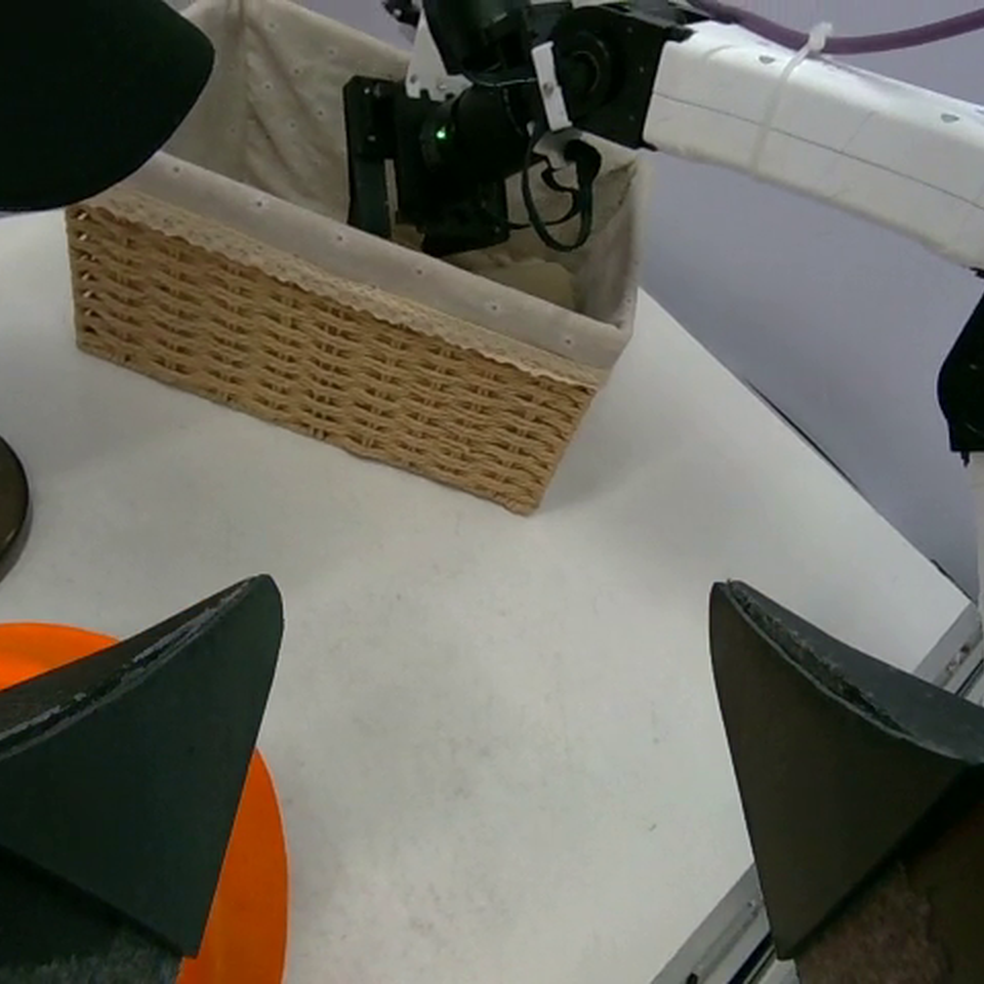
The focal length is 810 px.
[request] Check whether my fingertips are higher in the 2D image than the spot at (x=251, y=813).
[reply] Yes
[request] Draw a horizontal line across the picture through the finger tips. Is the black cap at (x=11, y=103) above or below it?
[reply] Above
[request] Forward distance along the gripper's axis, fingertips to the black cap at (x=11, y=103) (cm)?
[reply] ~14.3 centimetres
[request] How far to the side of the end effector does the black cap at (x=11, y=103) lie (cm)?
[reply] Left: 14.1 centimetres
